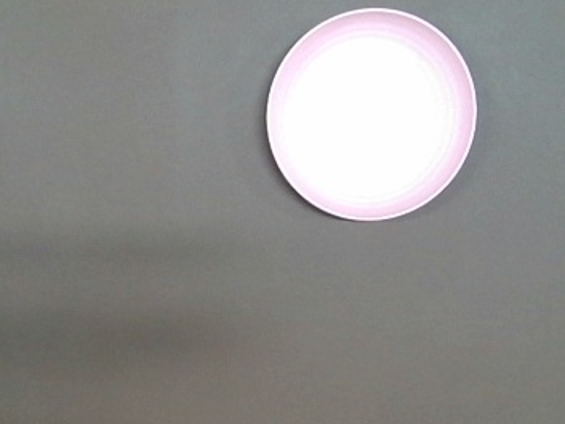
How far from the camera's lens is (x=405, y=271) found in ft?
2.098

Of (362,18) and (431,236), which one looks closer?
(362,18)

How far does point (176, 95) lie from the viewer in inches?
24.18

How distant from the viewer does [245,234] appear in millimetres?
632

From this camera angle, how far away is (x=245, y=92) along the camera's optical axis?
2.019ft

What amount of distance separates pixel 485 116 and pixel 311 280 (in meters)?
0.235

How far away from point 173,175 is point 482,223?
1.028ft

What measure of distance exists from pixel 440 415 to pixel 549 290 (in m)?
0.171

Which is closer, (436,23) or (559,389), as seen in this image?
(436,23)

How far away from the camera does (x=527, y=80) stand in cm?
62.2

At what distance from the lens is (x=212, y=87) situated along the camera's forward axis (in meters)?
0.614

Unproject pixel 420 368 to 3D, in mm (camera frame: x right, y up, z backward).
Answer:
(144, -165, -652)

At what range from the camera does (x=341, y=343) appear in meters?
0.647

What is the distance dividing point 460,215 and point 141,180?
0.322m

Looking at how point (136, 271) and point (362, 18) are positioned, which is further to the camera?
point (136, 271)

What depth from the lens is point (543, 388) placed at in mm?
657

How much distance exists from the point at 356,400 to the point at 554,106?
355 mm

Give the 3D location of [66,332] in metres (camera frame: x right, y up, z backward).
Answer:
(-0.231, -0.128, -0.639)

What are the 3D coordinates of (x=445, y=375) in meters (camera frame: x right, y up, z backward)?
(0.171, -0.172, -0.653)

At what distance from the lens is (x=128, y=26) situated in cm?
60.5

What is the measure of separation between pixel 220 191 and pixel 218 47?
0.140 meters
